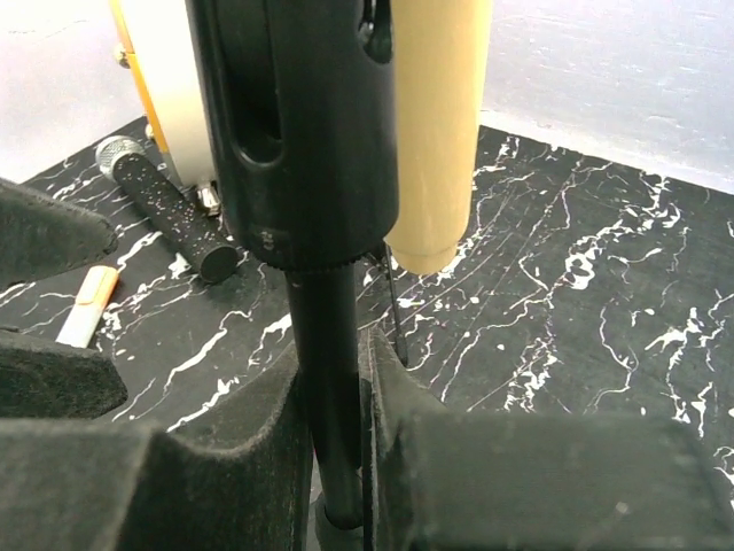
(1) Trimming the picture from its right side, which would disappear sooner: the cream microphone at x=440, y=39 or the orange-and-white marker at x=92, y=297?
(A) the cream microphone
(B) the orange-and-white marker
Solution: (A) the cream microphone
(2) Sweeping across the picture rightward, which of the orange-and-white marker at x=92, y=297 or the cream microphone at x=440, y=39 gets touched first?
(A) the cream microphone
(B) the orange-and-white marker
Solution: (B) the orange-and-white marker
